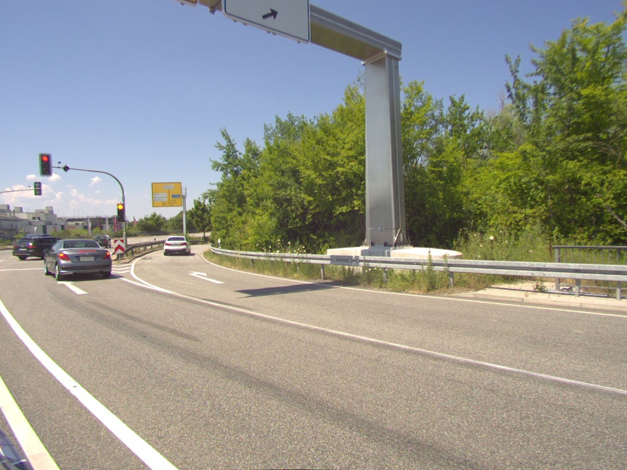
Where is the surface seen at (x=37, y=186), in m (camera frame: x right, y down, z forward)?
(-29.29, -4.98, 40.24)

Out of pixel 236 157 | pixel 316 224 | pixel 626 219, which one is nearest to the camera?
pixel 626 219

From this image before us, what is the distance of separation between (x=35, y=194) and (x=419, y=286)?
145ft

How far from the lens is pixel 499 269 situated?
30.1 feet

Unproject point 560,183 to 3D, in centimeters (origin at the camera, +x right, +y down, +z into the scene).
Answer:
(831, -169, 1356)

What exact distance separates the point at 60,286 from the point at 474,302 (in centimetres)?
1136

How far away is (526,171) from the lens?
14344mm

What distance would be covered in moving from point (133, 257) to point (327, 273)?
17.9 m

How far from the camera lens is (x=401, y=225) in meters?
13.7

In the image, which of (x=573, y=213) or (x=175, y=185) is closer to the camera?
(x=573, y=213)

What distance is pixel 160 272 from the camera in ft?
53.0

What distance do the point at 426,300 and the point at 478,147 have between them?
21.7m

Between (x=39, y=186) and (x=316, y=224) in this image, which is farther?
(x=39, y=186)

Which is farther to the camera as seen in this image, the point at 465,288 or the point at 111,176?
the point at 111,176

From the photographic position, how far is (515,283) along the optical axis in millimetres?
9903

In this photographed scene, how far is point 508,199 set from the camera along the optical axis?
15.2 metres

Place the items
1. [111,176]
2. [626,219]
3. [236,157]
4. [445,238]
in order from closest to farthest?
[626,219]
[445,238]
[111,176]
[236,157]

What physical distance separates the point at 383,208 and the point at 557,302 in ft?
21.8

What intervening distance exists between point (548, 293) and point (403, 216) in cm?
579

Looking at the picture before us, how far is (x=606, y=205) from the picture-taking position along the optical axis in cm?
1306

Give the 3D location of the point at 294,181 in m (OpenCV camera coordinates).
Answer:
(-0.97, -2.59, 19.24)

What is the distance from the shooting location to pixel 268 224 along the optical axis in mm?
19436

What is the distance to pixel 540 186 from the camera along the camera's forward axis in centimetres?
1643
